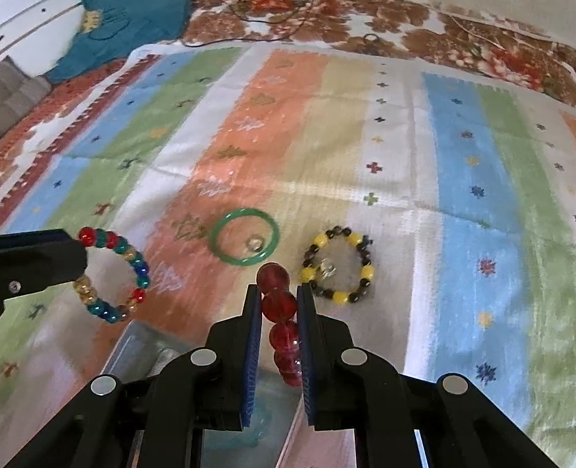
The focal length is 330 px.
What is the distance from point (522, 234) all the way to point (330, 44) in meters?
0.574

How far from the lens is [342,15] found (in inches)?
28.22

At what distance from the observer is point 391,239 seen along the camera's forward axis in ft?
1.091

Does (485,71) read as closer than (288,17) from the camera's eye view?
Yes

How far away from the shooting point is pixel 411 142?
425 millimetres

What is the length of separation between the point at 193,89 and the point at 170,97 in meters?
0.045

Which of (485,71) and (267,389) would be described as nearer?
(267,389)

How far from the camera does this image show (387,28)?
0.666 metres

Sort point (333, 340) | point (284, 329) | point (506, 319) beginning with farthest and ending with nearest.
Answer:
1. point (506, 319)
2. point (284, 329)
3. point (333, 340)

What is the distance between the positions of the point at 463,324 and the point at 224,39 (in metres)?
0.784

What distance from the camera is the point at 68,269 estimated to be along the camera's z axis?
0.113 meters

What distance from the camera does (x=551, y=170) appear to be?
391mm

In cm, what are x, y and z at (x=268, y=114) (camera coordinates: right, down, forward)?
(-3.0, -18.4, 48.1)

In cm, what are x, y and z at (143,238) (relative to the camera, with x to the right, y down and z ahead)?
(-16.5, 0.6, 34.9)

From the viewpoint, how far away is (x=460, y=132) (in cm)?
44.1

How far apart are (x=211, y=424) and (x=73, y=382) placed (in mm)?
272

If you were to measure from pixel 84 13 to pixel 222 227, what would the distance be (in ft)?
3.492

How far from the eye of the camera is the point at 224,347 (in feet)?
0.279

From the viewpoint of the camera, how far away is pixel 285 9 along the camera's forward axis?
0.760 m

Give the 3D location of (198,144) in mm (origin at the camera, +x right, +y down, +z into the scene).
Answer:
(-130, -129, 446)

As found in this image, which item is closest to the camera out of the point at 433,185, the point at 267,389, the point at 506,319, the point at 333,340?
the point at 333,340

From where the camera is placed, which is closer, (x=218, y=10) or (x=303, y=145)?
(x=303, y=145)

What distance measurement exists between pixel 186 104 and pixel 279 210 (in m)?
0.300
